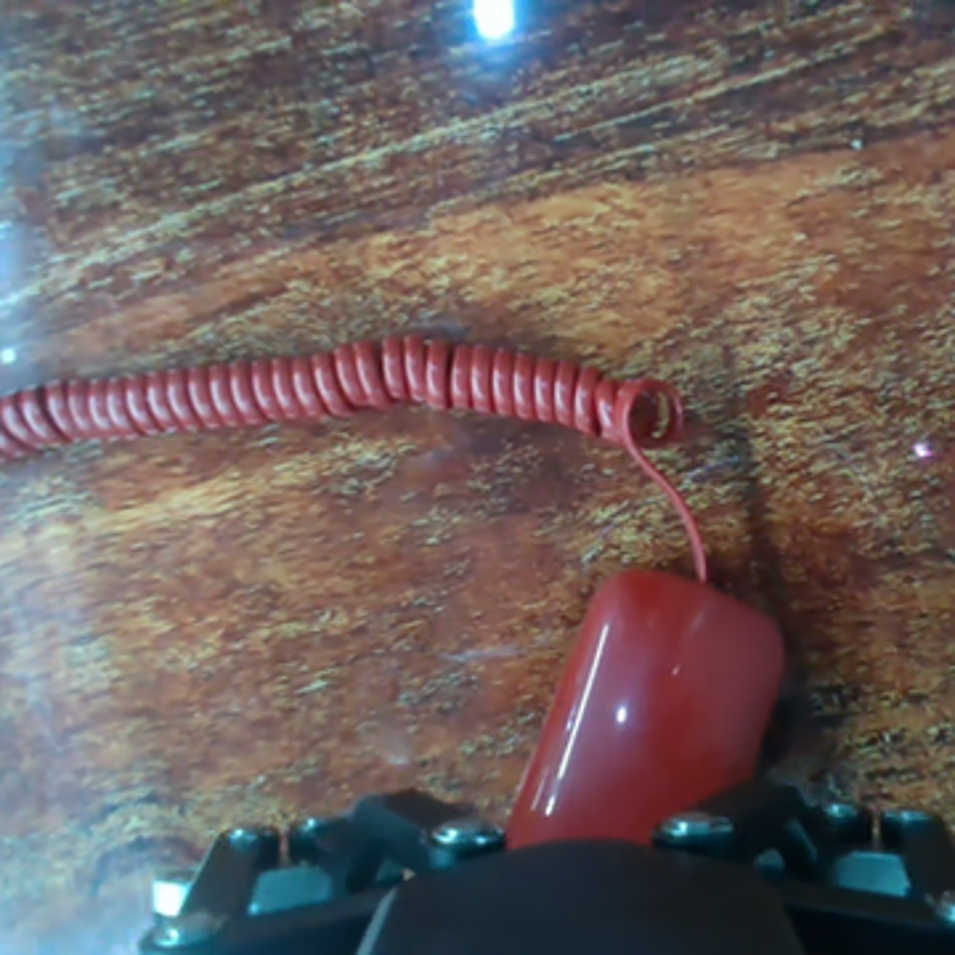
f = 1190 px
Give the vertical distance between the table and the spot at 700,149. 0.0 centimeters
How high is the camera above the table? 28.3 centimeters
